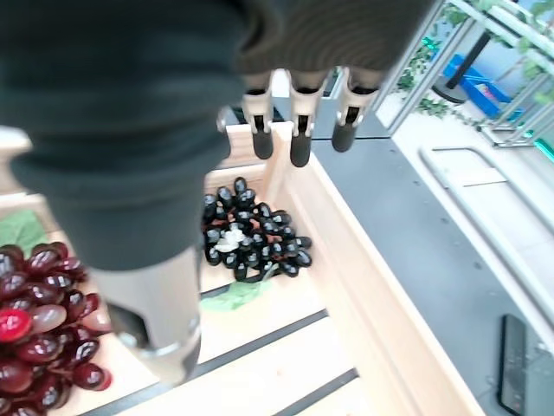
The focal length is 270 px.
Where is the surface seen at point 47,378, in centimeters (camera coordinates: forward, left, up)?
(22.3, 17.8, -12.8)

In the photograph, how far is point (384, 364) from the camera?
10.37 inches

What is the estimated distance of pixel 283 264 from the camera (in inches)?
12.62

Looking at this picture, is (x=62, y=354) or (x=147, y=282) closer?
(x=147, y=282)

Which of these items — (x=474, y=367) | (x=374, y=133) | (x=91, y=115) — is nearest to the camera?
(x=91, y=115)

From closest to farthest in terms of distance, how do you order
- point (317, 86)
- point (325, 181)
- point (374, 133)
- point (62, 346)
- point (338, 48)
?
point (338, 48) < point (317, 86) < point (62, 346) < point (325, 181) < point (374, 133)

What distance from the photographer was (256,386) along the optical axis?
0.28 metres

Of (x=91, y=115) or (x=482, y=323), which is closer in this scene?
(x=91, y=115)

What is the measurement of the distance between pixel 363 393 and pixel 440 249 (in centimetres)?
33.7

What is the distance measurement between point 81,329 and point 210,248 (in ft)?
0.46

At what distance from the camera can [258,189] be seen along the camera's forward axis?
415 mm

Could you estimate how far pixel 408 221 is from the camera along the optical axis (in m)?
0.54

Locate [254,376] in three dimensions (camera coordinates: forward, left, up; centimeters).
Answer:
(28.1, 1.0, -15.9)

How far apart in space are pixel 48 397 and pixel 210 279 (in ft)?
0.57

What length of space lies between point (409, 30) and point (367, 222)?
48.0 centimetres

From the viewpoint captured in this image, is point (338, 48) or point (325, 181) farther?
point (325, 181)

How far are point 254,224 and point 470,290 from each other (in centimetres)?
41.1

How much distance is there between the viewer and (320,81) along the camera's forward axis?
0.12 meters

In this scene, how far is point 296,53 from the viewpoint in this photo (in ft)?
0.21

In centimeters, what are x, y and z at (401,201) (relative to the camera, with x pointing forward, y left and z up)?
(56.9, -28.4, 4.2)

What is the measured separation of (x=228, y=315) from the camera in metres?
0.31

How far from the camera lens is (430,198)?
59.0 cm

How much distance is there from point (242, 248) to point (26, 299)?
0.19 meters
